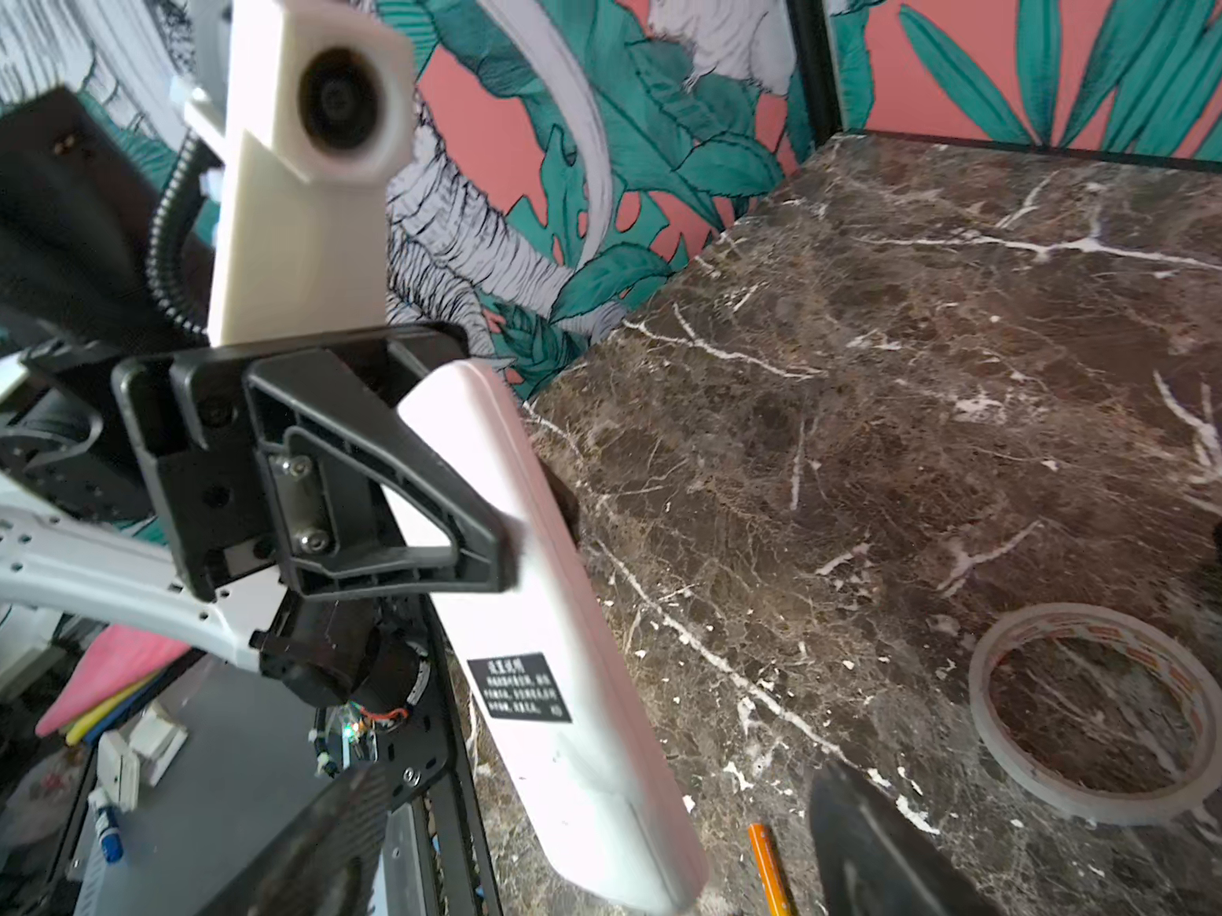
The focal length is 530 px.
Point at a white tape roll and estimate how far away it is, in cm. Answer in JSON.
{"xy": [1057, 620], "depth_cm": 27.4}
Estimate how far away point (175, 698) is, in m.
0.708
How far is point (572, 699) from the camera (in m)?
0.120
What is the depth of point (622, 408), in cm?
57.9
